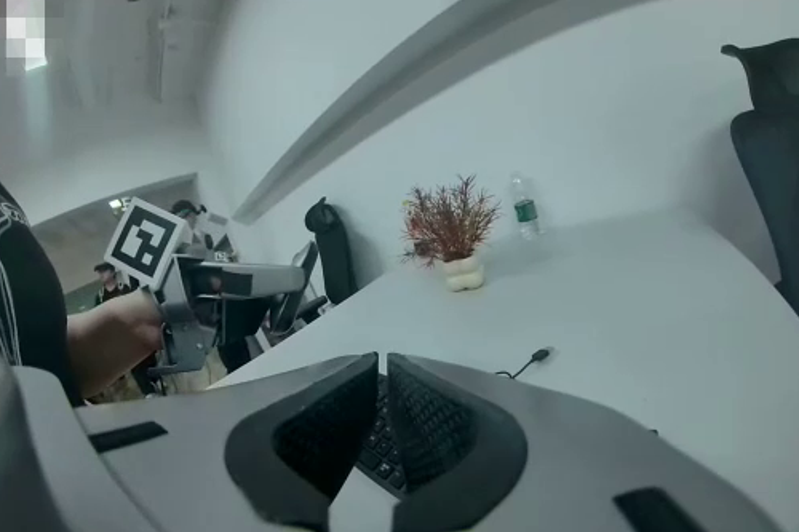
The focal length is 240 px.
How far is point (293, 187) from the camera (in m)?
1.616
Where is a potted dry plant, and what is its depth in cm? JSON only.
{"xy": [451, 229], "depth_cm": 52.7}
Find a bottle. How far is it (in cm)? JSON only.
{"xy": [523, 211], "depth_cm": 68.7}
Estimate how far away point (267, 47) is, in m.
1.059
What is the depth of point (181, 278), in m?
0.167
